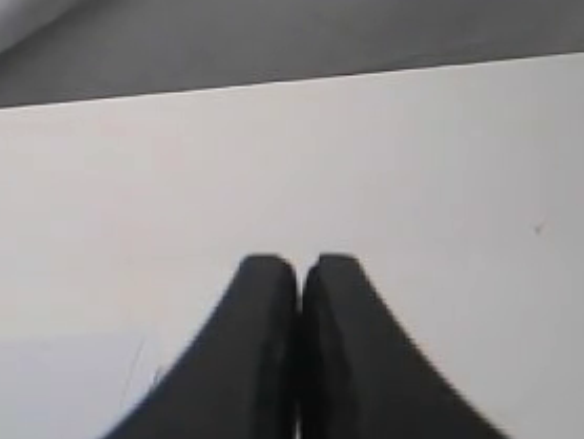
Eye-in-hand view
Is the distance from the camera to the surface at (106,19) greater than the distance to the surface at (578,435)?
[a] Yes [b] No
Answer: [a]
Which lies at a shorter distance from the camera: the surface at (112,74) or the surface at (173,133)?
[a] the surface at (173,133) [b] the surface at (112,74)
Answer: [a]
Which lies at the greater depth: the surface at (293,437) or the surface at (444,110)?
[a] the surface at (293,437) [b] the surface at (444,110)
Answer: [b]
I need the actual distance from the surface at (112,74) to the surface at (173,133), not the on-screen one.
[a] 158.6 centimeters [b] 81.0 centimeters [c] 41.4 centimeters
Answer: [c]
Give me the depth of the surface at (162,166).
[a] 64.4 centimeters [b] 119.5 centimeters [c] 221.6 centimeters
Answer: [a]
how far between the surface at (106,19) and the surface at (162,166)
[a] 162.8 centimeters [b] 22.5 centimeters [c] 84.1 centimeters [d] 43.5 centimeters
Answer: [d]
